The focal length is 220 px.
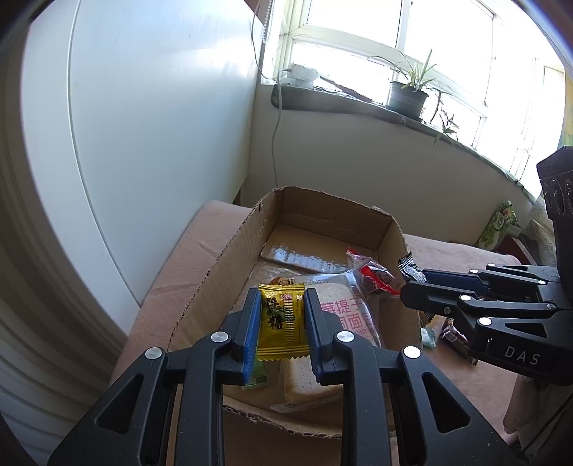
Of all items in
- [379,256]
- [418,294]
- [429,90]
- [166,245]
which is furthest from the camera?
[429,90]

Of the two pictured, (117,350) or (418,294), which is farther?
(117,350)

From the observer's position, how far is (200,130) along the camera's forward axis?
0.932ft

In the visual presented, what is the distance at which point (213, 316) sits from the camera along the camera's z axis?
0.17 meters

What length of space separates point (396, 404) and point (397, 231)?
23.1cm

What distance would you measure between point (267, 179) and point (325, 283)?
1.970ft

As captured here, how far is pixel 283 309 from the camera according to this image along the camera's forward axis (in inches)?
4.46

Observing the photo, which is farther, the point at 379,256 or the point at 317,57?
the point at 317,57

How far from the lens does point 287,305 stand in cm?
11.4

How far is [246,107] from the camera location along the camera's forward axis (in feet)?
1.70

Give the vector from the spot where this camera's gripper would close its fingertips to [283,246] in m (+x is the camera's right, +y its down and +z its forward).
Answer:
(0.002, -0.024, 0.151)

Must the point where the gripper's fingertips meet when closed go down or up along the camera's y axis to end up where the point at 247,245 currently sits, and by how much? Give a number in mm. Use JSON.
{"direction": "up", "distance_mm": 27}

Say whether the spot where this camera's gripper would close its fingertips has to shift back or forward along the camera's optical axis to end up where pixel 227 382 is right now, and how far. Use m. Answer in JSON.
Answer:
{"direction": "back", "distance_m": 0.066}

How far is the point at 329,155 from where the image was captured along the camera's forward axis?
667 mm

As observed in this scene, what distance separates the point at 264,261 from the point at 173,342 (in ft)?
0.52

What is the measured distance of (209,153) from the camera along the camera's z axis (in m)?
0.35

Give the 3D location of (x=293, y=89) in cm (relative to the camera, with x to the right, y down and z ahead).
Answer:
(3.3, -44.8, 55.4)

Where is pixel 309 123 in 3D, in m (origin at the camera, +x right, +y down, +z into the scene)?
(0.086, -0.354, 0.614)

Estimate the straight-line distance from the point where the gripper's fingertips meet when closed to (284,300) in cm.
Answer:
1.5

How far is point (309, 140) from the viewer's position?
25.42 inches

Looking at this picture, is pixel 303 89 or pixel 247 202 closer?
pixel 303 89

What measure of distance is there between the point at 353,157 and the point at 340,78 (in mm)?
793

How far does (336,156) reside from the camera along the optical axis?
2.188 ft

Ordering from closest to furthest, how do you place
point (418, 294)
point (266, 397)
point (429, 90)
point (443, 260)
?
point (418, 294) < point (266, 397) < point (443, 260) < point (429, 90)

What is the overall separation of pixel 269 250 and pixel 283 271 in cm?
3.6

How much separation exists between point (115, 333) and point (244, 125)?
22.23 inches

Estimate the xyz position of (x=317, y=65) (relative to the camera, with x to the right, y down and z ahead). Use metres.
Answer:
(0.212, -1.039, 1.013)
